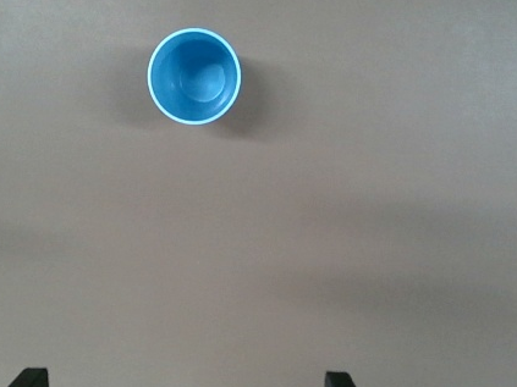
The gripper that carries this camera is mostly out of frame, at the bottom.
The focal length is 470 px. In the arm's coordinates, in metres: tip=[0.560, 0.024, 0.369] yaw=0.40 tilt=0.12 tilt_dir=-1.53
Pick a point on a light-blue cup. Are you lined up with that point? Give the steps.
Light-blue cup: at (196, 66)
Spot straight below the gripper: (222, 187)
Gap right in the picture ≈ -0.027 m
Gap up in the picture ≈ 0.130 m
Picture right, in the arm's axes = (cos(yaw), sin(yaw)) = (cos(0.40), sin(0.40)) = (0.921, 0.389)
Picture up, in the arm's axes = (-sin(yaw), cos(yaw)) = (-0.389, 0.921)
Move = gap right × picture right + gap up × picture up = -0.027 × (0.921, 0.389) + 0.130 × (-0.389, 0.921) = (-0.075, 0.109) m
New position = tip + move = (0.560, 0.024) + (-0.075, 0.109) = (0.485, 0.133) m
Distance to move = √((-0.075)² + 0.109²) = 0.132 m
Lined up (within 0.02 m)? 0.132 ≥ 0.02, so no
